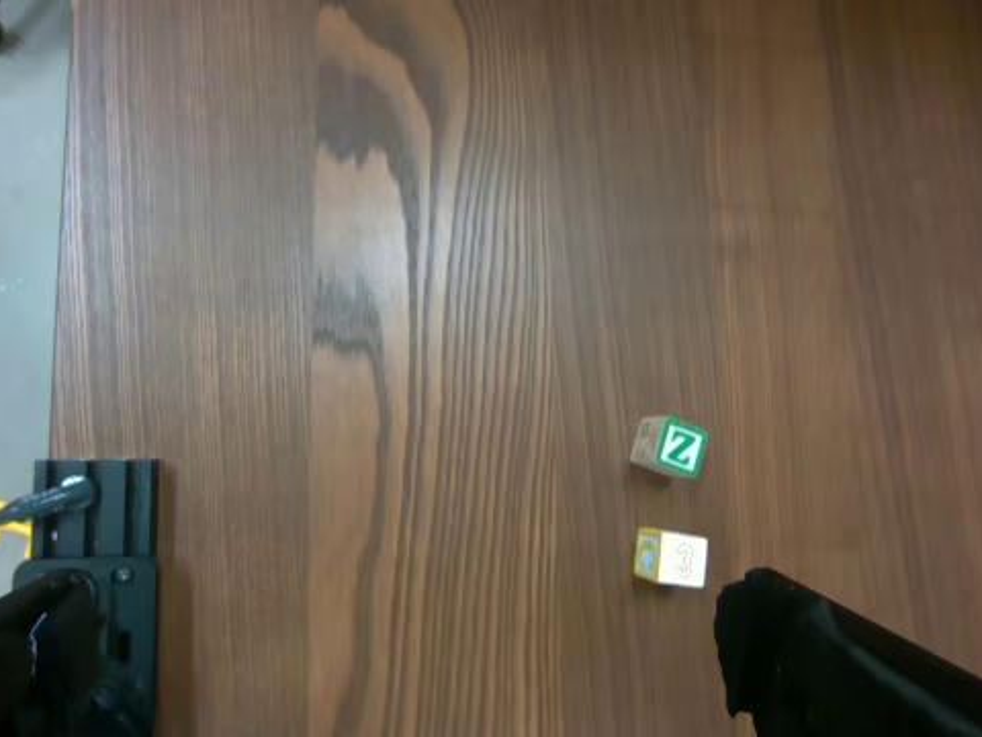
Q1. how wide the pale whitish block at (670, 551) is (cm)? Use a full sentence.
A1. The span of the pale whitish block at (670, 551) from edge to edge is 4.1 cm.

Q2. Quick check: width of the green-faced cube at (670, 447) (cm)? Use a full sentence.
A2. The green-faced cube at (670, 447) is approximately 4.0 cm in width.

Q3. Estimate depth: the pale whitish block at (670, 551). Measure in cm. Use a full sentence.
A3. In this image, the depth of the pale whitish block at (670, 551) is roughly 39.1 cm.

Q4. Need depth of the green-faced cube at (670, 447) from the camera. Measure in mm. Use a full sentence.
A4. The camera is separated from the green-faced cube at (670, 447) by 398 mm.

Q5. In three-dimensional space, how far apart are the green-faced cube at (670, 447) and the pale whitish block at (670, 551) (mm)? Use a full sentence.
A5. Between the green-faced cube at (670, 447) and the pale whitish block at (670, 551), the distance is 61 mm.

